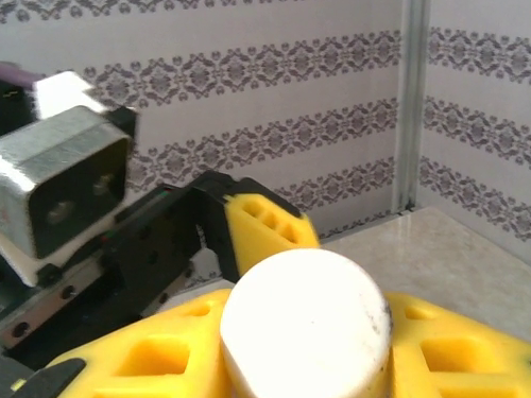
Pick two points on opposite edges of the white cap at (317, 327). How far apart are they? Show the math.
Physical size ~ 2.9 cm
Edges: (220, 327), (391, 327)
Size in the image = 391 - 220 = 171 px
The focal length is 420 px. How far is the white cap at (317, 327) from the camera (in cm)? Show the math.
Depth = focal length * physical size / size in the image = 420 * 2.9 / 171 = 7.1 cm
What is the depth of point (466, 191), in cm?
80.9
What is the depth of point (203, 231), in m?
0.228
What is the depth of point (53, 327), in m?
0.172
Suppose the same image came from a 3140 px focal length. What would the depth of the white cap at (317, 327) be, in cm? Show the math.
Depth = focal length * physical size / size in the image = 3140 * 2.9 / 171 = 53.3 cm
